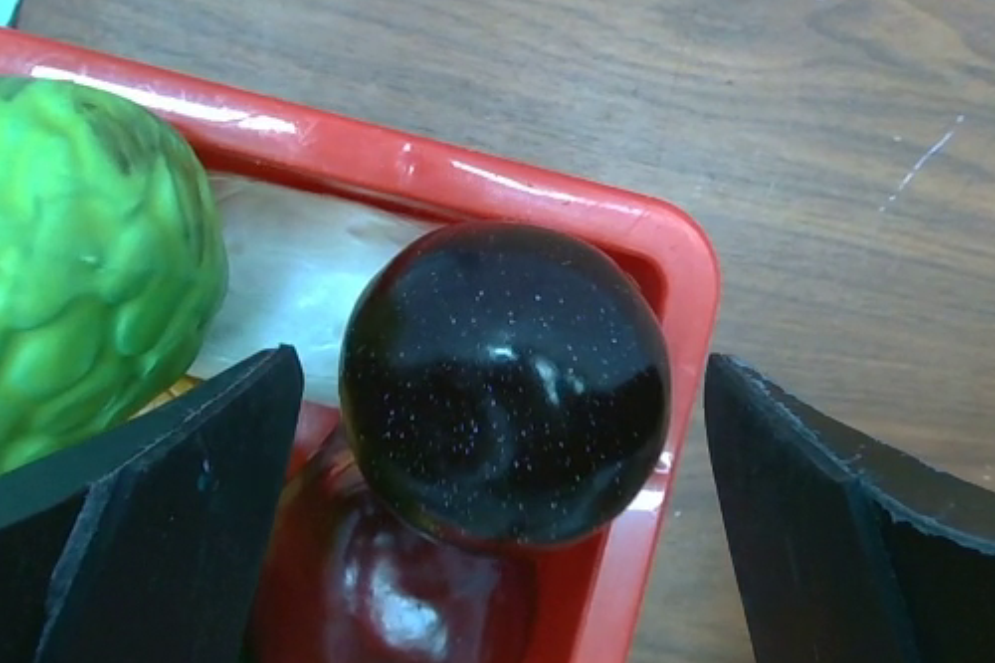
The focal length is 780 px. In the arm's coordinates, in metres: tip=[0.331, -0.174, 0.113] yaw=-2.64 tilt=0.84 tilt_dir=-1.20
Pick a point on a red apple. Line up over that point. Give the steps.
Red apple: at (381, 620)
Where the gripper would land: (499, 375)
Gap right in the image ≈ -0.023 m
Gap up in the image ≈ -0.057 m
Image right, in the arm's axes = (cos(yaw), sin(yaw)) = (cos(-2.64), sin(-2.64)) = (-0.877, -0.481)
Image up, in the arm's axes = (-sin(yaw), cos(yaw)) = (0.481, -0.877)
Move = gap right × image right + gap up × image up = -0.023 × (-0.877, -0.481) + (-0.057) × (0.481, -0.877) = (-0.007, 0.061) m
New position = tip + move = (0.331, -0.174) + (-0.007, 0.061) = (0.324, -0.113) m
Distance to move = √((-0.007)² + 0.061²) = 0.061 m
Lined up before moving (within 0.02 m)? 0.061 ≥ 0.02, so no
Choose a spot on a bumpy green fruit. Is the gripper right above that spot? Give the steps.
Bumpy green fruit: at (62, 261)
Where the gripper would land: (499, 375)
Gap right in the image ≈ -0.068 m
Gap up in the image ≈ 0.022 m
Image right, in the arm's axes = (cos(yaw), sin(yaw)) = (cos(-2.64), sin(-2.64)) = (-0.877, -0.481)
Image up, in the arm's axes = (-sin(yaw), cos(yaw)) = (0.481, -0.877)
Move = gap right × image right + gap up × image up = -0.068 × (-0.877, -0.481) + 0.022 × (0.481, -0.877) = (0.070, 0.013) m
New position = tip + move = (0.331, -0.174) + (0.070, 0.013) = (0.401, -0.161) m
Distance to move = √(0.070² + 0.013²) = 0.071 m
Lined up (within 0.02 m)? 0.071 ≥ 0.02, so no
